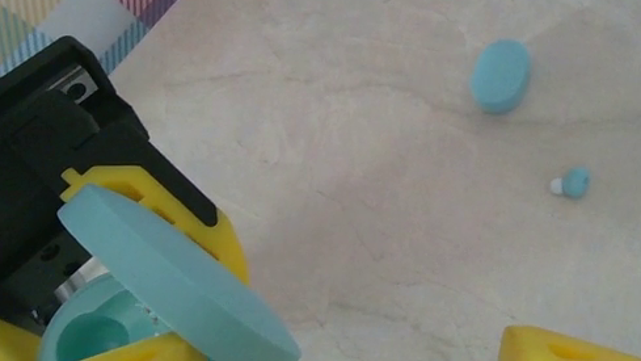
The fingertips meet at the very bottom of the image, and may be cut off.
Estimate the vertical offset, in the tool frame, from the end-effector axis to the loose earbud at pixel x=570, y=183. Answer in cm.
Down 10.7 cm
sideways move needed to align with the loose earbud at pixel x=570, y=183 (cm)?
Right 16.3 cm
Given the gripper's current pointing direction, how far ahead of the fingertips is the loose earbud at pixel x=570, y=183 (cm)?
Approx. 26.0 cm
